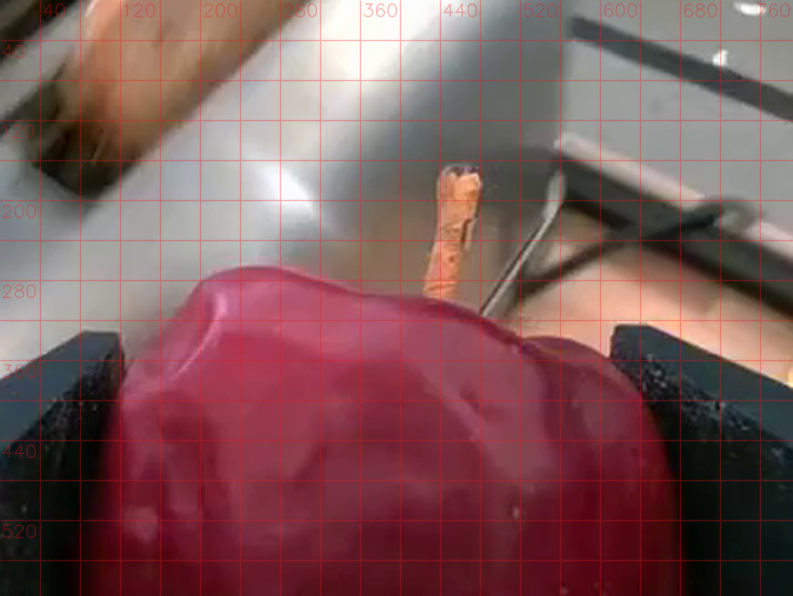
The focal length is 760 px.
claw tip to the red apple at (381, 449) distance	0.034 m.
